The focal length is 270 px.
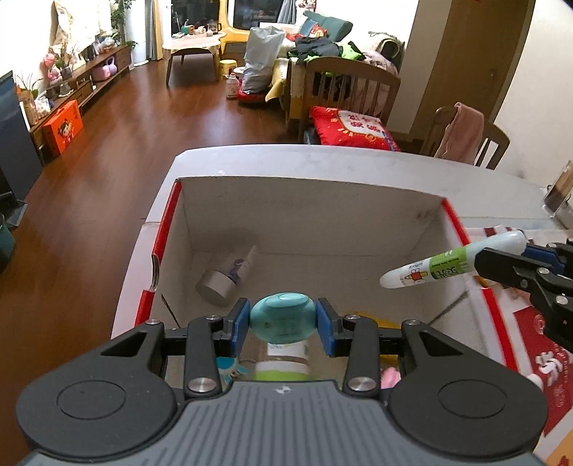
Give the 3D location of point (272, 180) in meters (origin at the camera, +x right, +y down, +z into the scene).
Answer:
(-0.012, -0.046, 0.238)

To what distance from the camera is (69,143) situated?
1646mm

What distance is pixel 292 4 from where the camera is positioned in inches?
123.45

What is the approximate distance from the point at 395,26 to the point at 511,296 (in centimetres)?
215.4

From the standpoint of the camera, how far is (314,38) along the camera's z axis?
75.19 inches

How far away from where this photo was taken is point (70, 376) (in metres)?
0.047

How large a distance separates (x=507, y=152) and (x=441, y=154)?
397 millimetres

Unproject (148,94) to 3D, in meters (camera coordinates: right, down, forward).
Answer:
(-1.430, -1.455, 2.320)

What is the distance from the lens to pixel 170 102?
7.190ft

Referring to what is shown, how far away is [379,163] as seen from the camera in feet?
1.546

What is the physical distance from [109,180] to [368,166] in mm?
1585

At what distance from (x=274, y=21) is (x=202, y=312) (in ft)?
15.519

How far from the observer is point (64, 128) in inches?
60.70

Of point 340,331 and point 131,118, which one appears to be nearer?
point 340,331

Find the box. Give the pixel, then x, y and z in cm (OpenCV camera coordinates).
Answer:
(358, 200), at (7.0, -3.1, 25.8)

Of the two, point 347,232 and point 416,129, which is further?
point 416,129

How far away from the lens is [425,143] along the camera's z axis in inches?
35.47

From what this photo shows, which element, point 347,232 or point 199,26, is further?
point 199,26
